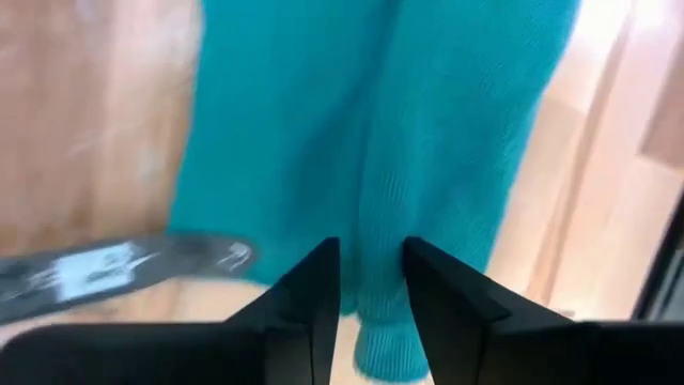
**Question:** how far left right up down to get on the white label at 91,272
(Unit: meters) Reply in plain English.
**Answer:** 0.090 meters left and 0.004 meters down to line up with the white label at 91,272.

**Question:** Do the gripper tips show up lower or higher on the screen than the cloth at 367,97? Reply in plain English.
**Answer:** In the photo, the gripper tips appear lower than the cloth at 367,97.

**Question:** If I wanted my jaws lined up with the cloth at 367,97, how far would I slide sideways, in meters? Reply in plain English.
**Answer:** From here, 0.002 meters left.

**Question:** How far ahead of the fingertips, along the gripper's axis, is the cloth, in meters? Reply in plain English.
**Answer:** Close to 0.037 meters.

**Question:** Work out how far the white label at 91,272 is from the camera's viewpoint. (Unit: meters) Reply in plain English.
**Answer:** Maybe 0.108 meters.

